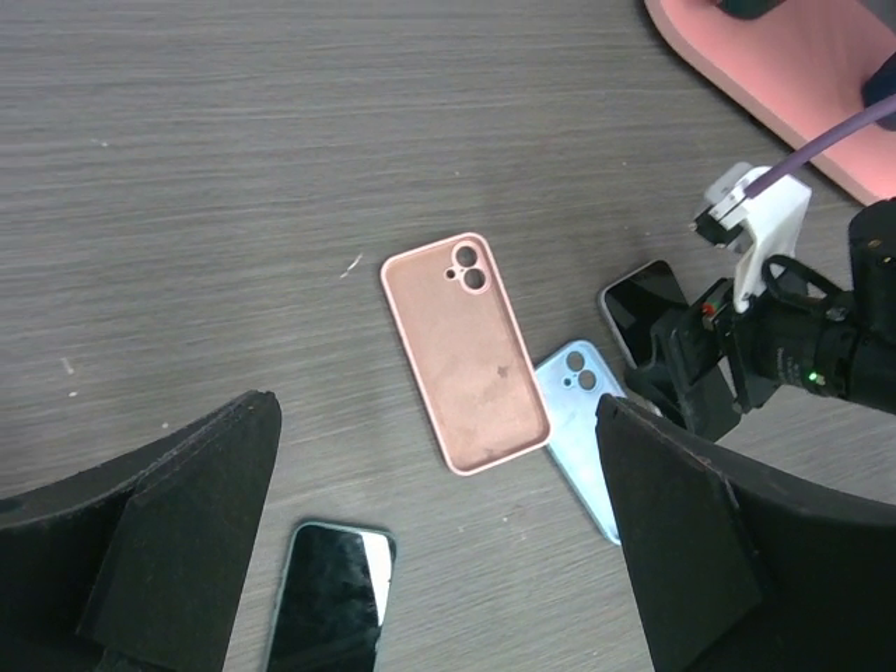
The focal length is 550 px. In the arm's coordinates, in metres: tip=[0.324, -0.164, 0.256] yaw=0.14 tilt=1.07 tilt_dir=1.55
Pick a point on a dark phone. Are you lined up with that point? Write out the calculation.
Dark phone: at (338, 581)
Spot straight below the gripper: (338, 422)
Gap right in the image ≈ 0.002 m
Gap up in the image ≈ -0.102 m
Image right, in the arm's axes = (cos(yaw), sin(yaw)) = (cos(0.14), sin(0.14)) = (0.990, 0.140)
Image up, in the arm's axes = (-sin(yaw), cos(yaw)) = (-0.140, 0.990)
Move = gap right * image right + gap up * image up = 0.002 * (0.990, 0.140) + (-0.102) * (-0.140, 0.990) = (0.016, -0.101) m
New position = tip + move = (0.324, -0.164) + (0.016, -0.101) = (0.340, -0.265) m
Distance to move = sqrt(0.016^2 + (-0.101)^2) = 0.102 m
Lined up (within 0.02 m)? 0.102 >= 0.02, so no
